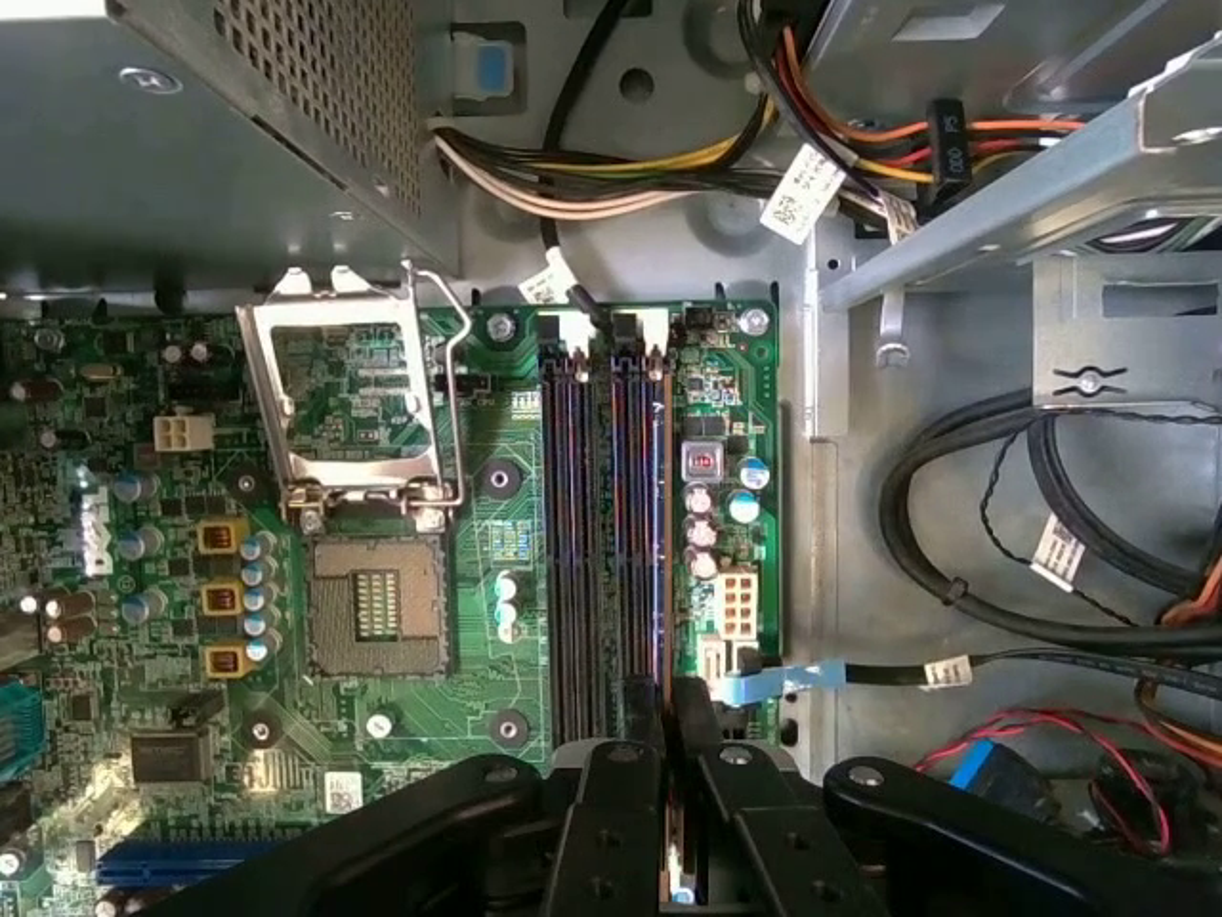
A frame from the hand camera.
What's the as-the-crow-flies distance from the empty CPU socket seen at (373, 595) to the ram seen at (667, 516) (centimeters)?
about 9 centimeters
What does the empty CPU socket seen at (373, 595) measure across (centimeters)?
about 4 centimeters
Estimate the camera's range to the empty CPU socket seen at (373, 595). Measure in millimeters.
about 222 millimeters
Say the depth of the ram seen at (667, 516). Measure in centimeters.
about 21 centimeters
